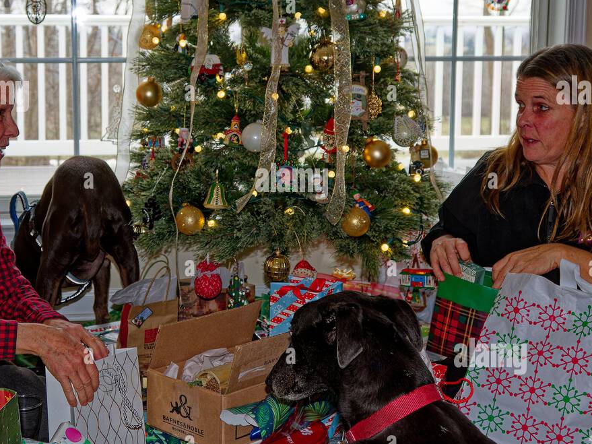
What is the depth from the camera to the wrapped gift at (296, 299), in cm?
261.9
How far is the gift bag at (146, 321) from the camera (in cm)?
276.8
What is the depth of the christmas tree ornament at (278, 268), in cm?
331.4
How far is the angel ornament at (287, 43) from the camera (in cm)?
319.3
